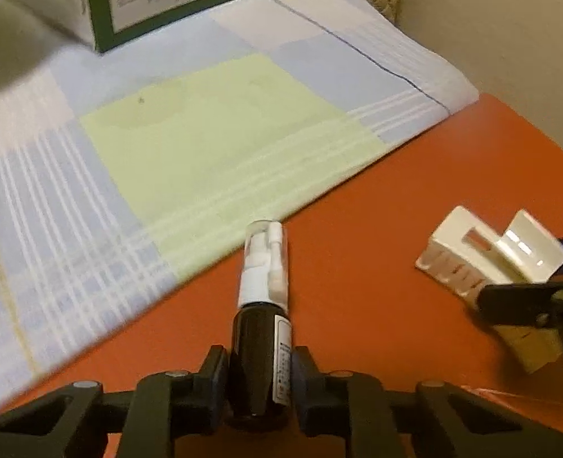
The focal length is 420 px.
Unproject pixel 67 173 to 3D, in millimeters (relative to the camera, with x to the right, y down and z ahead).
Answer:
(-120, -33, 214)

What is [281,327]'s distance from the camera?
6.01 inches

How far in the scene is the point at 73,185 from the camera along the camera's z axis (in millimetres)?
210

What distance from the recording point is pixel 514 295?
0.500 ft

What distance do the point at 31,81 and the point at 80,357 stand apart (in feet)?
0.736

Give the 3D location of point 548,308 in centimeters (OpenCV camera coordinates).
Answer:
(10.3, 2.9, 13.6)

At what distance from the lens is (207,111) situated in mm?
253

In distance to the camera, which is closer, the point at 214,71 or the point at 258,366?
the point at 258,366

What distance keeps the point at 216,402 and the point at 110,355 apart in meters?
0.082

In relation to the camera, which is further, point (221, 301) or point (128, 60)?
point (128, 60)

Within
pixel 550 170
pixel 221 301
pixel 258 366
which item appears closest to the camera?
pixel 258 366

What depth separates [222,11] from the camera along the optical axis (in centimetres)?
34.3

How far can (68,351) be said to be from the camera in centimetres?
15.7

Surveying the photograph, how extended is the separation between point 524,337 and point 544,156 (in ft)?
0.592

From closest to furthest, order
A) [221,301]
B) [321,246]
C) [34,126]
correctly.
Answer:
[221,301] → [321,246] → [34,126]

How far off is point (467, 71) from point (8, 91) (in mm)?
806

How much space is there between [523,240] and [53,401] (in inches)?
7.85

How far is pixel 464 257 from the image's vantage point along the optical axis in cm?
17.6

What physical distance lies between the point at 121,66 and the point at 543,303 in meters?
0.301

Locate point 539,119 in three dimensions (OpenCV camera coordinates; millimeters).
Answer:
(504, -219, 692)

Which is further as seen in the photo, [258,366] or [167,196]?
[167,196]

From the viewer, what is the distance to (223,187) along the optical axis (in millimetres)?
217

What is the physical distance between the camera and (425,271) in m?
0.199
